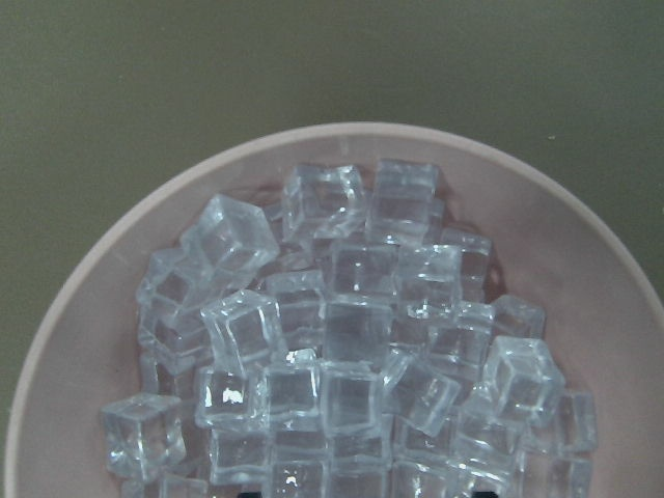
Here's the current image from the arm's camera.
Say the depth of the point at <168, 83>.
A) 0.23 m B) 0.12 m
A
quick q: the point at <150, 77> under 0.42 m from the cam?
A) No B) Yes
B
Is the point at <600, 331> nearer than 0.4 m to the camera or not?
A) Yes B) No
A
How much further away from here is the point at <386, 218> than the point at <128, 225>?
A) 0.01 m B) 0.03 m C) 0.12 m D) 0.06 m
B
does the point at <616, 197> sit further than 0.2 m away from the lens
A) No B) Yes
B
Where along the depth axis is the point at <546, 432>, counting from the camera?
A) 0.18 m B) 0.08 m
A
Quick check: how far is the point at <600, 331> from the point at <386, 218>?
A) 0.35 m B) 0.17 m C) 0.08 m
C
